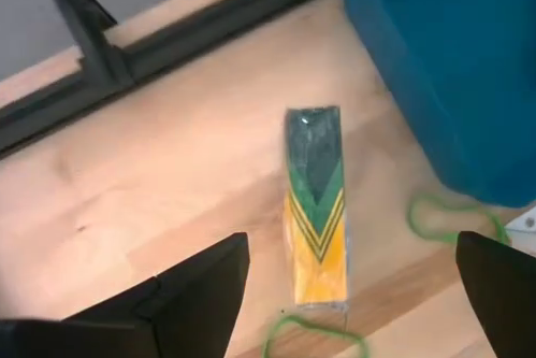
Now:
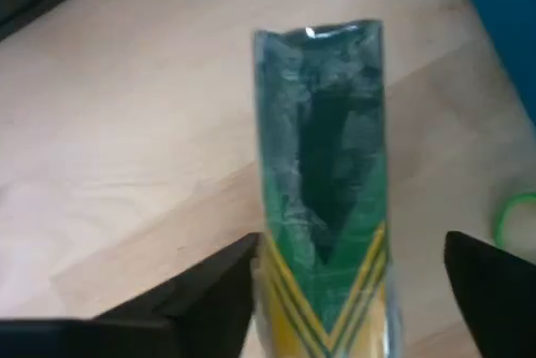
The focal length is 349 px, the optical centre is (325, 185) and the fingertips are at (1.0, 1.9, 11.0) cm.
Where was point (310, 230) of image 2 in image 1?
[311, 189]
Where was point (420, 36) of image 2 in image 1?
[361, 107]
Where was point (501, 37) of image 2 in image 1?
[403, 108]
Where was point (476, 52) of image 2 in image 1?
[392, 115]
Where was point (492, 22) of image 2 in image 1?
[398, 101]
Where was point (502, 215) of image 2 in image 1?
[411, 208]
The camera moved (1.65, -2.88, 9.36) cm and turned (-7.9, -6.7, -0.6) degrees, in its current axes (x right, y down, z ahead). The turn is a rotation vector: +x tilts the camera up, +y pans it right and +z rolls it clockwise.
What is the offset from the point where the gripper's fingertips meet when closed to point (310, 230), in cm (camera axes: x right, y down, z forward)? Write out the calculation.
Same point in image 1: (311, 189)
Lens distortion: small
Corrected for the turn = (311, 189) rotated by (7.9, 6.7, 0.6) degrees = (352, 141)
Disparity in y = 141 - 230 = -89 px
Pixels from centre = 141 - 185 = -44 px
Depth = (focal length × move down - pixels from centre × move ahead) / disparity = (349 × (-2.88) - (-44) × 9.36) / (-89) = (-1005.12 - (-411.84)) / (-89) = -593.28 / (-89) = 6.7 cm
Right of the camera = (x - centre x) × depth / focal length = (310 - 325) × 6.7 / 349 = -0.3 cm
Down from the camera = (y - centre y) × depth / focal length = (230 - 185) × 6.7 / 349 = 0.9 cm
From the fingertips = (right, down, depth) - fingertips = (-0.3, 0.9, 6.7) - (1.0, 1.9, 11.0) = (-1.3, -1.0, -4.3) cm
Between the fingers? no
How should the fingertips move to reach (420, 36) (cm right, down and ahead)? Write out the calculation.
Same point in image 1: (361, 107)
Lens distortion: small
Corrected for the turn = (361, 107) rotated by (7.9, 6.7, 0.6) degrees = (407, 53)
Disparity in y = 53 - 36 = 17 px
Pixels from centre = 53 - 185 = -132 px
Depth = (focal length × move down - pixels from centre × move ahead) / disparity = (349 × (-2.88) - (-132) × 9.36) / 17 = (-1005.12 - (-1235.52)) / 17 = 230.4 / 17 = 13.6 cm
Right of the camera = (x - centre x) × depth / focal length = (420 - 325) × 13.6 / 349 = 3.7 cm
Down from the camera = (y - centre y) × depth / focal length = (36 - 185) × 13.6 / 349 = -5.8 cm
From the fingertips = (right, down, depth) - fingertips = (3.7, -5.8, 13.6) - (1.0, 1.9, 11.0) = (2.7, -7.7, 2.6) cm
Between the fingers? no
